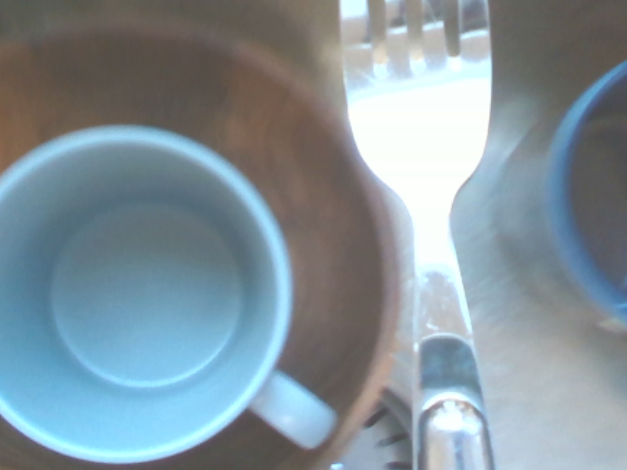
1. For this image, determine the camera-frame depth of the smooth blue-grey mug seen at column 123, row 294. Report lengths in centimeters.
around 30.0 cm
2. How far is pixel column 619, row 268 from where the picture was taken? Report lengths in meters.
around 0.330 m
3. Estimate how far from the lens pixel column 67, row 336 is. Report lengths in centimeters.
around 29.6 cm
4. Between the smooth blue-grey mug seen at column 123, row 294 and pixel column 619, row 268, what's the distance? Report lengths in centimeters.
around 18.0 cm
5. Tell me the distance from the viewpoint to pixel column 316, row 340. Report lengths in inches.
around 11.7 in
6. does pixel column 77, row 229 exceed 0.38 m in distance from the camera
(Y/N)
N
